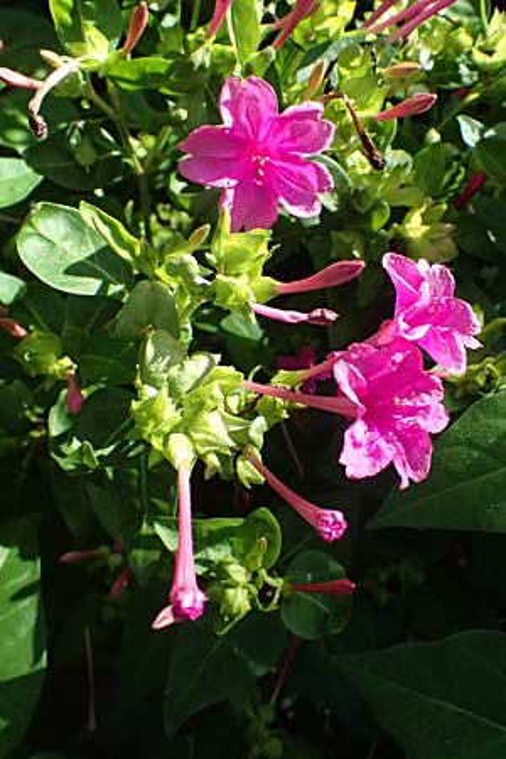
Question: I need the length of the flower petal seen at (215, 142). [millimetres]
Answer: 15 mm

Question: How far should the jaws open to grab the green leaf seen at (203, 675)?
(1) 28 mm
(2) 15 mm
Answer: (1) 28 mm

Question: Next: overall length of the slender flower tube seen at (184, 565).
(1) 33 mm
(2) 16 mm
Answer: (1) 33 mm

Question: Guess how far the unopened bud seen at (409, 107) is from the lens.
(1) 462 mm
(2) 690 mm
Answer: (1) 462 mm

Question: Give me the depth of the flower petal seen at (215, 142).
(1) 280 mm
(2) 172 mm
(3) 454 mm
(4) 739 mm
Answer: (3) 454 mm

